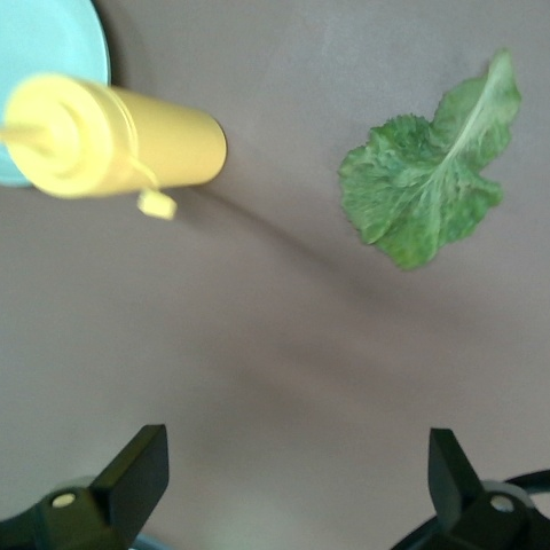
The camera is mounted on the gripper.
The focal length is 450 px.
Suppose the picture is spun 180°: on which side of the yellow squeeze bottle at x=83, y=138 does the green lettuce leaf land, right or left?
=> left
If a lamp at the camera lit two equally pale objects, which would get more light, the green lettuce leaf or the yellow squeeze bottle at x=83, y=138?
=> the yellow squeeze bottle
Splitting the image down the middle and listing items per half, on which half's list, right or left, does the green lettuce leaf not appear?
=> left
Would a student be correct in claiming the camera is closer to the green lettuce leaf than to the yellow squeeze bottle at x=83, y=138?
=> no
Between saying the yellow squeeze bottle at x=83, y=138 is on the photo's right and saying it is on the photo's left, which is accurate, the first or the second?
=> the second
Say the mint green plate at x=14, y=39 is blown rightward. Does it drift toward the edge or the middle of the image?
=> the middle
